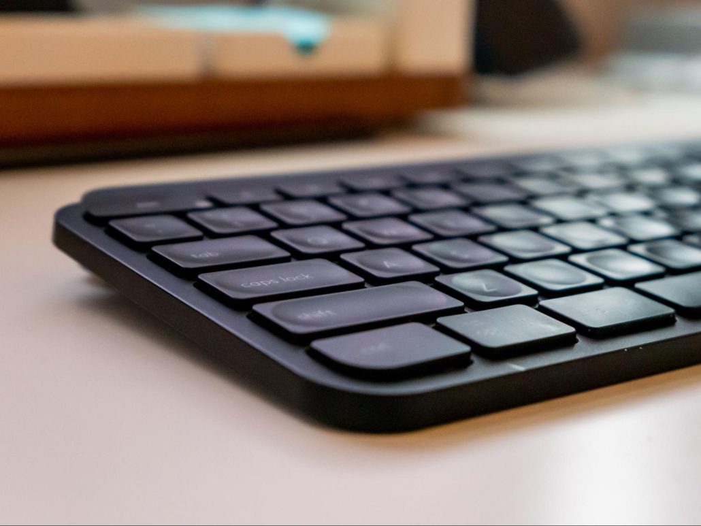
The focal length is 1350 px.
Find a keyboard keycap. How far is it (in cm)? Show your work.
Location: (354, 309)
Edge pixels: (258, 320), (461, 302)
Span in pixels = √((461 − 258)² + (320 − 302)²) = 204 px
Real span ≈ 3.6 cm
Depth = focal length × real span / span in pixels = 1350 × 3.6 / 204 = 23.8 cm
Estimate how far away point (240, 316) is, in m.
0.240
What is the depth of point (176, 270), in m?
0.255
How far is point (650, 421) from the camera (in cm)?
23.6
